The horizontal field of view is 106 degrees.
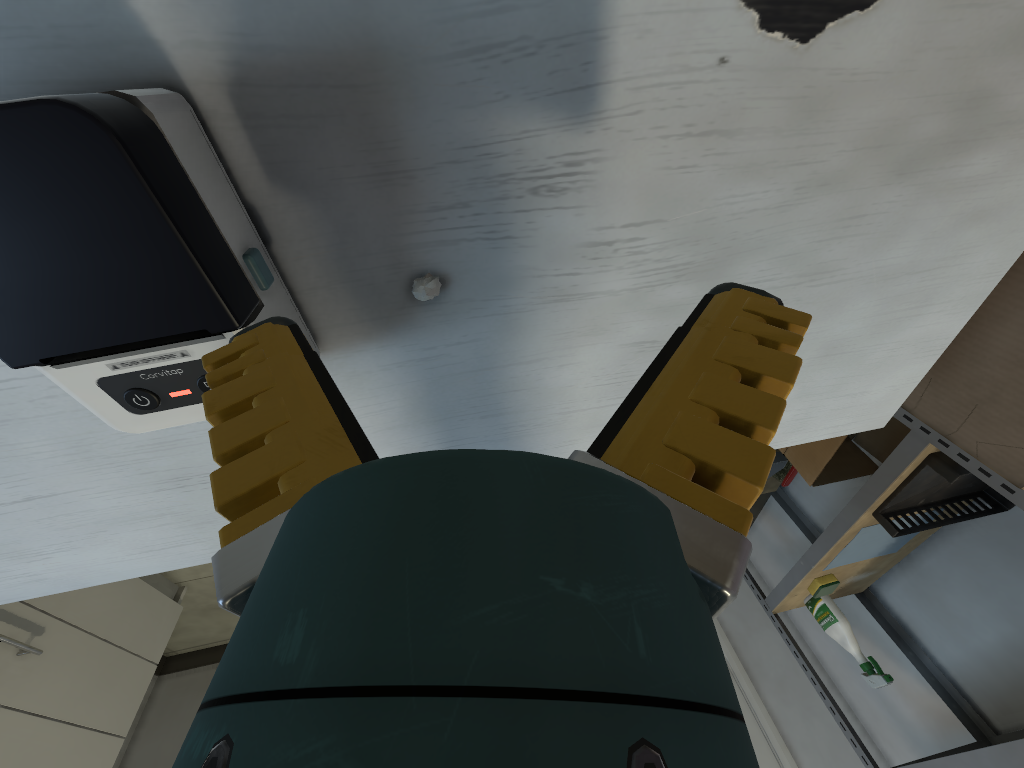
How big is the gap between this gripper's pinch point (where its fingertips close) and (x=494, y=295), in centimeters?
10.8

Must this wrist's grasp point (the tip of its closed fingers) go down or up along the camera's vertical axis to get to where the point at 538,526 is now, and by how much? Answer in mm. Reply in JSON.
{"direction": "down", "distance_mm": 28}

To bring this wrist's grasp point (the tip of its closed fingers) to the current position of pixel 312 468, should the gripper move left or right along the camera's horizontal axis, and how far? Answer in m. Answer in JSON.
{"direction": "left", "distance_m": 0.032}

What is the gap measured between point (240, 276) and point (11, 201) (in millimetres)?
56

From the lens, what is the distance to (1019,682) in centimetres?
106.4

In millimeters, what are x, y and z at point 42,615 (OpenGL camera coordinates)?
(-1313, -647, -1073)

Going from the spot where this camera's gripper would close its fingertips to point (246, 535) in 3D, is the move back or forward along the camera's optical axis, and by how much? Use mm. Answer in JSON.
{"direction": "back", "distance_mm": 59}

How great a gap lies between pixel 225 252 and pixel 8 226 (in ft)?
0.169

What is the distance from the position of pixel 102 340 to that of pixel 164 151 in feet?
0.232

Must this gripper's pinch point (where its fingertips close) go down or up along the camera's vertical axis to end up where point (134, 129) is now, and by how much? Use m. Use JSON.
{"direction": "up", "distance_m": 0.062}

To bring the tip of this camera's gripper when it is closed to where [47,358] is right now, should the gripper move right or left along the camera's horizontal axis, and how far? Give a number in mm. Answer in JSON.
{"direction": "left", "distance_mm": 168}

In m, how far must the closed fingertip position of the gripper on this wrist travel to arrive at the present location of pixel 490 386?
0.144

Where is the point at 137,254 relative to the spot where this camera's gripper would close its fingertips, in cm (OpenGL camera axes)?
(-11.7, 2.9, -0.6)

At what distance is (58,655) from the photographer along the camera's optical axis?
109.5cm

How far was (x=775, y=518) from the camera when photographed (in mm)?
1884

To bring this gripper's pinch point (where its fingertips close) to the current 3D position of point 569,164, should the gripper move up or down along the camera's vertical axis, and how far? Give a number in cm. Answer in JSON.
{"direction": "up", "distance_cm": 9.3}

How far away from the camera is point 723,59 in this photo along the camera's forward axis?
16.9cm

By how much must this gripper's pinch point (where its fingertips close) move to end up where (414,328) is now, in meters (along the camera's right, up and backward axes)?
(-0.053, 0.020, -0.105)

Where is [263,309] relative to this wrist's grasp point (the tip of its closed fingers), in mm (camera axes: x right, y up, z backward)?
(-102, 19, -45)

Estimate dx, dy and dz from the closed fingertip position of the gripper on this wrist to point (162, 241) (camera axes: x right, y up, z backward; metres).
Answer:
(-0.108, 0.033, -0.005)
